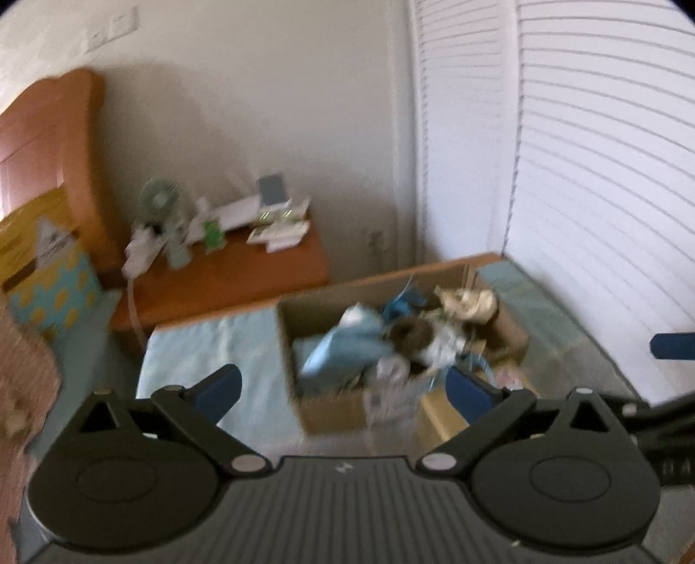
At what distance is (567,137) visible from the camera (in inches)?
12.07

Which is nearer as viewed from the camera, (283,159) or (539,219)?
(539,219)

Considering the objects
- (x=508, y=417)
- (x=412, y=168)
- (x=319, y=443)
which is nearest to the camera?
(x=508, y=417)

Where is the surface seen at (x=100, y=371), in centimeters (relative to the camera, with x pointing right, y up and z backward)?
(-48.2, -15.7, -49.6)

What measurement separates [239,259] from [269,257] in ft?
0.221

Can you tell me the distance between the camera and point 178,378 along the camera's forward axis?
1.152ft

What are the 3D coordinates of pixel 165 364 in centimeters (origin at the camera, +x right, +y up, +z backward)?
(-23.2, -9.4, -36.9)

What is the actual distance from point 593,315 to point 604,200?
0.150 m

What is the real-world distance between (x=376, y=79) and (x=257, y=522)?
950 mm

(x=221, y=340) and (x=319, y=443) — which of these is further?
(x=221, y=340)

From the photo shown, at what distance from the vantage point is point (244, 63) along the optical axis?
65.7cm

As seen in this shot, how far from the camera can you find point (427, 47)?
61.6cm

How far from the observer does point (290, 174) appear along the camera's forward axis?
2.831ft

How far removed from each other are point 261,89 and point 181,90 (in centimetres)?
21.8

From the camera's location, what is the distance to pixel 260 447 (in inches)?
10.93

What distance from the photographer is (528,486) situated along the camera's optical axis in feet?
0.152

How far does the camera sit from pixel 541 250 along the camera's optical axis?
42.3cm

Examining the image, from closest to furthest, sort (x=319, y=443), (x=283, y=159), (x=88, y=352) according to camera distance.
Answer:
(x=319, y=443) < (x=88, y=352) < (x=283, y=159)

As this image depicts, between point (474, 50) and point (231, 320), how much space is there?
2.110 ft

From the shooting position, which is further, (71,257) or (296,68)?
(296,68)

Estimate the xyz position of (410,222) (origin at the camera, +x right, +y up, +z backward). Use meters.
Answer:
(0.215, 0.223, -1.011)

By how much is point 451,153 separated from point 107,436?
2.578ft

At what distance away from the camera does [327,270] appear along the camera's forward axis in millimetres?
612
